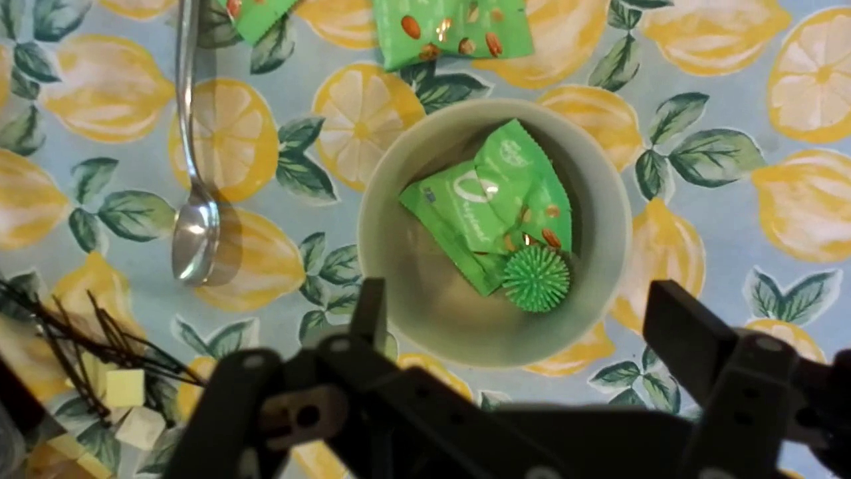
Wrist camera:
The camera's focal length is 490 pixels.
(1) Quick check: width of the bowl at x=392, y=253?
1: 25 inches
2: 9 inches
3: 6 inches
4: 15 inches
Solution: 3
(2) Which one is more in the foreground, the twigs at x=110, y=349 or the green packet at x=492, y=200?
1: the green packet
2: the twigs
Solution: 1
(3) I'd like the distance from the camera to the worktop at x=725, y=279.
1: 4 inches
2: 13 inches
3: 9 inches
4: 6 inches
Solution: 2
